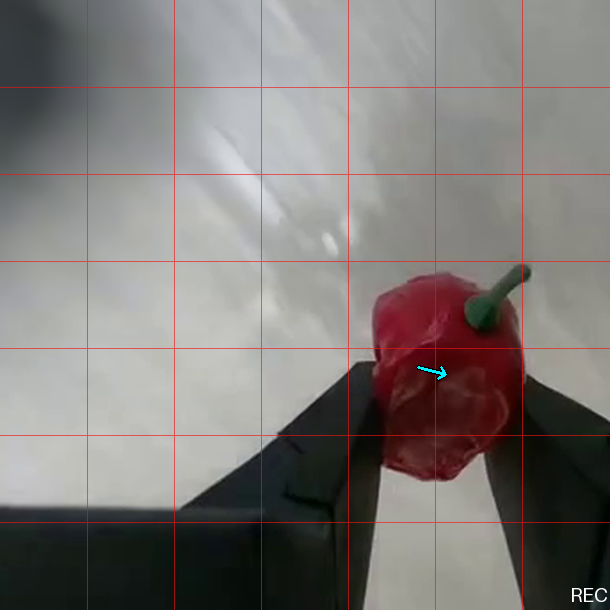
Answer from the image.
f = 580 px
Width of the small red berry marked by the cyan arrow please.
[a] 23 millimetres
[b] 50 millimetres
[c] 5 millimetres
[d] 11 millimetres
a
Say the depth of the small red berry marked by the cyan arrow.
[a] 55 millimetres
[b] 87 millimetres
b
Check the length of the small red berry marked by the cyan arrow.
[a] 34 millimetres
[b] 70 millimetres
a
